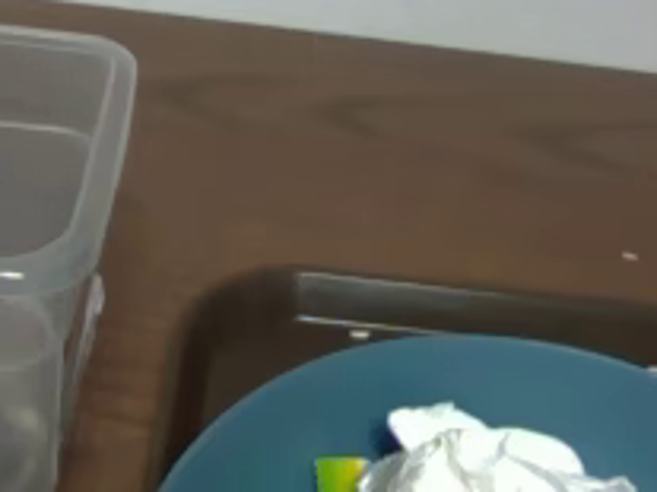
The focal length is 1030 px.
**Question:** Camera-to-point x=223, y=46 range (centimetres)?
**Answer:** roughly 57.8 centimeters

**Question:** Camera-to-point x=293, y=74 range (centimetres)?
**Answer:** roughly 55.9 centimeters

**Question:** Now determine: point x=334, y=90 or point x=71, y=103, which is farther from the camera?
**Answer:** point x=334, y=90

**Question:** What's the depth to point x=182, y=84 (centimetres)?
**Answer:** roughly 53.0 centimeters

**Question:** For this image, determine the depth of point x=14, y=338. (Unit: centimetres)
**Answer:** roughly 24.4 centimeters

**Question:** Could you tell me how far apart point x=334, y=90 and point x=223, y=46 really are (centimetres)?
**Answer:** roughly 7.4 centimeters

